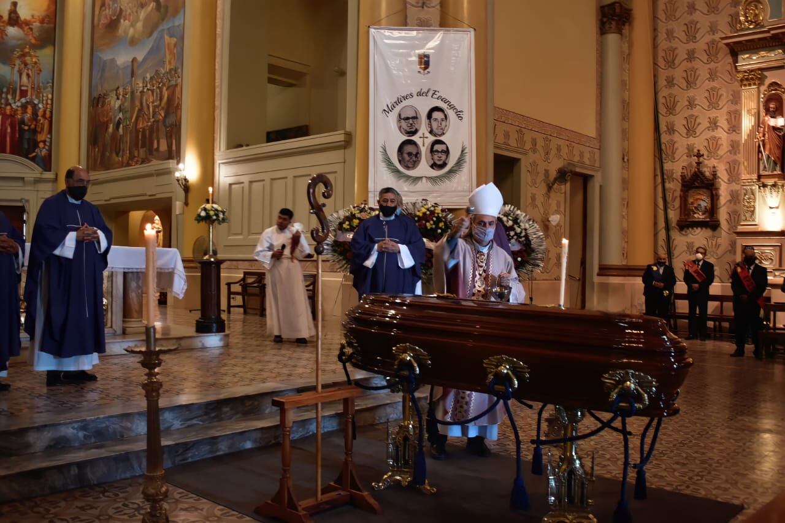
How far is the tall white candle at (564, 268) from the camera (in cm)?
292.2
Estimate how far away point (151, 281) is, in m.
2.26
